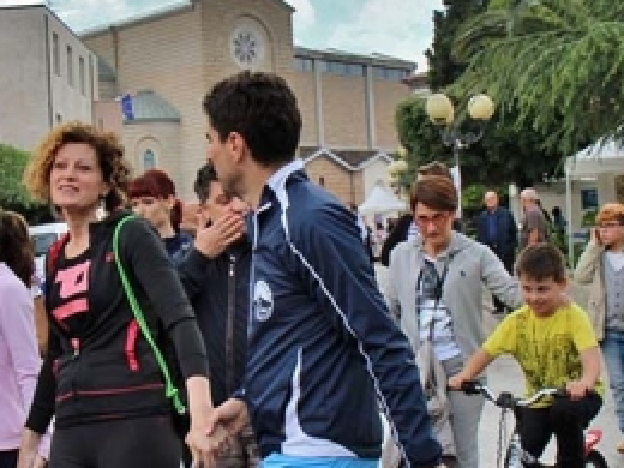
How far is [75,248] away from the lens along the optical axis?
12.9 ft

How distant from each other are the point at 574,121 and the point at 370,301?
24345 mm

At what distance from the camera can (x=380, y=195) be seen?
5379 cm

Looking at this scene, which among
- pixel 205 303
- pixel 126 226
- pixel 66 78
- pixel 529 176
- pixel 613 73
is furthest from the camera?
pixel 66 78

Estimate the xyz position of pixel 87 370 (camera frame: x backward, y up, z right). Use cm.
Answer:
(-372, -42, -68)

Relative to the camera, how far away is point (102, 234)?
12.7 ft

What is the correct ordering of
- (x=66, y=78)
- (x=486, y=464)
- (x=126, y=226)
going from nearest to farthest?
(x=126, y=226)
(x=486, y=464)
(x=66, y=78)

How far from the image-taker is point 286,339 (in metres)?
3.30

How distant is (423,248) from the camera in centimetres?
576

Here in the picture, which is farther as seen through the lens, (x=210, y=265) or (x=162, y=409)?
(x=210, y=265)

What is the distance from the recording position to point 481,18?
146 feet

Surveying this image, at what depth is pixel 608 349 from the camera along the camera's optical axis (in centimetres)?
897

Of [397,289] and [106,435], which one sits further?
[397,289]

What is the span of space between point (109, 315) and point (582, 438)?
260 centimetres

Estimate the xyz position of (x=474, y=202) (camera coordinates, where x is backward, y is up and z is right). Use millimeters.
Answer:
(-42155, 1043, 5542)

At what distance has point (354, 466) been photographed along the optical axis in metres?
3.22

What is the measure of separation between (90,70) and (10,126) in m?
11.8

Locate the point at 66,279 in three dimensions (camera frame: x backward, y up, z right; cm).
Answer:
(-386, -15, -77)

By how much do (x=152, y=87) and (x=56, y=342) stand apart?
72807mm

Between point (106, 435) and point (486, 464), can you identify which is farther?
point (486, 464)

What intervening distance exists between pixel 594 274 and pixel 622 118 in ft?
60.4

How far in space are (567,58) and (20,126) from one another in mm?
31938

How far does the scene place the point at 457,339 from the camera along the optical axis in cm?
567
